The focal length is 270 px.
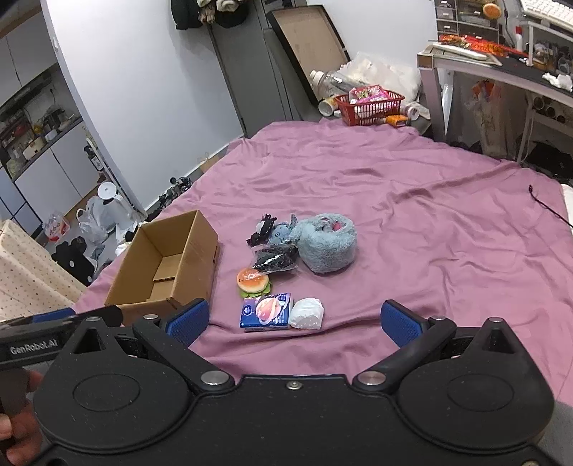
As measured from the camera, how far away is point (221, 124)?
1647 mm

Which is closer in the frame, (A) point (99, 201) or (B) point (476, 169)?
(B) point (476, 169)

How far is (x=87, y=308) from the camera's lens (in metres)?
0.462

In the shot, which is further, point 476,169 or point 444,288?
point 476,169

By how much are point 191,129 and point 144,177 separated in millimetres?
423

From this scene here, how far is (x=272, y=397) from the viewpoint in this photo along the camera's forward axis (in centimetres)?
5.1

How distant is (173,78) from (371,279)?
1548mm

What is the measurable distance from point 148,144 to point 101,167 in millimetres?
402

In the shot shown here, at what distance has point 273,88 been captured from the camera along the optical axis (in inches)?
53.94

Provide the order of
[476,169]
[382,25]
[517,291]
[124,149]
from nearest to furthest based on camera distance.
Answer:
1. [517,291]
2. [476,169]
3. [382,25]
4. [124,149]

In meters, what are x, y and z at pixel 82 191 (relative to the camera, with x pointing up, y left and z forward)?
(0.415, 1.974, 1.898)

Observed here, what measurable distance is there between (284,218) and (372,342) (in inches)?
11.09

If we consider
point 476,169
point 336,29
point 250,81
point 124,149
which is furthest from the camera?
point 250,81

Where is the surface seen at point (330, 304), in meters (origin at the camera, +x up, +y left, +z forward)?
(-0.091, -0.048, 0.350)

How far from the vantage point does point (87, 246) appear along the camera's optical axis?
57.90 inches

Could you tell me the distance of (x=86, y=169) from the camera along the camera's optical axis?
185.5 cm

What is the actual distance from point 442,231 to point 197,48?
5.457 feet

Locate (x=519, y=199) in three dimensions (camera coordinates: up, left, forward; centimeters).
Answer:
(7.3, -44.5, 38.4)

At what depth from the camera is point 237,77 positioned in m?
1.473

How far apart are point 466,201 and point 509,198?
0.106 meters

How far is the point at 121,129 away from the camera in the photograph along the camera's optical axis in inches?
44.81

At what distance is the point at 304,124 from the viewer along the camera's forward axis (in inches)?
30.51

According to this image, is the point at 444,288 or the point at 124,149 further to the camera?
the point at 124,149
